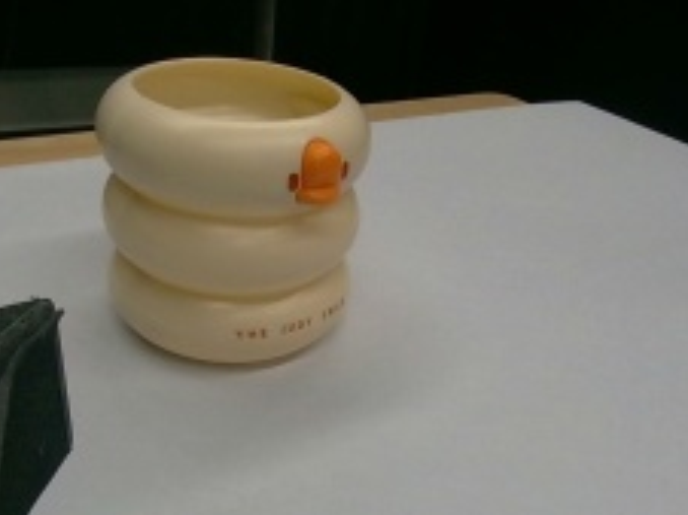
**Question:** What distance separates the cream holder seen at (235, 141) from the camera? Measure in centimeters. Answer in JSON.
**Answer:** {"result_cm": 21.3}

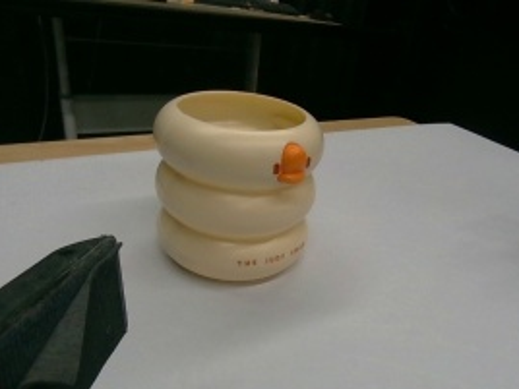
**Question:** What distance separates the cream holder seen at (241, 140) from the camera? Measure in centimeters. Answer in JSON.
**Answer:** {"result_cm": 21.9}

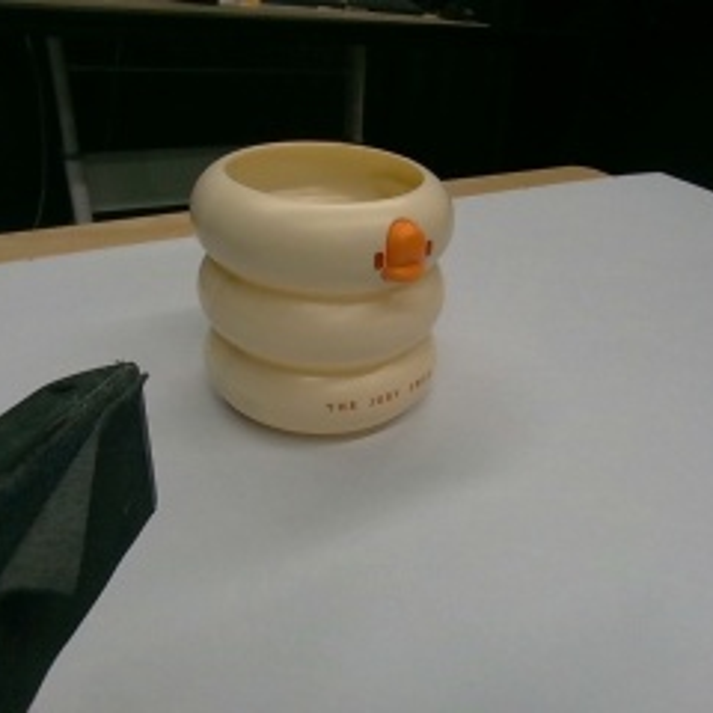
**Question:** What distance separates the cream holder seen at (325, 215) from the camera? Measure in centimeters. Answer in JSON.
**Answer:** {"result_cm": 21.8}

